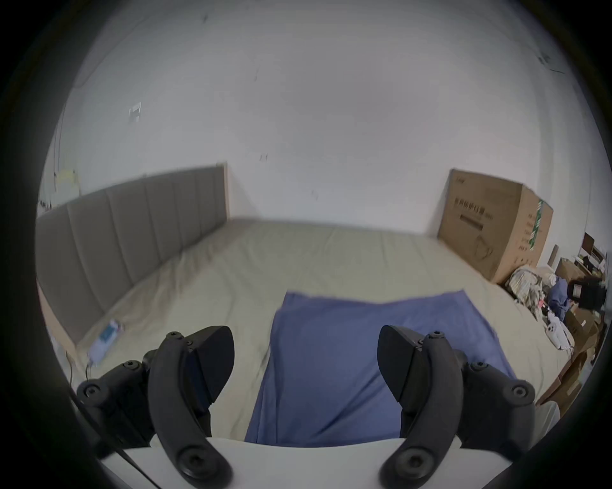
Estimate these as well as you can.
Query: What's the depth to the point at (445, 267)? Round it. Tell me briefly.
Result: Maybe 69cm.
Query: What's the depth to the point at (178, 263)? Round it. Tell me briefly.
Result: Maybe 61cm.
Query: What's the depth to the point at (214, 151)? Round it. Tell me briefly.
Result: Maybe 102cm.
Query: What's the depth to the point at (380, 178)? Round it. Tell me briefly.
Result: Maybe 101cm.
Query: What's the depth to the point at (231, 106)? Round it. Tell me briefly.
Result: Maybe 88cm.
Query: What's the depth to the point at (259, 123)? Round it. Tell me briefly.
Result: Maybe 93cm.
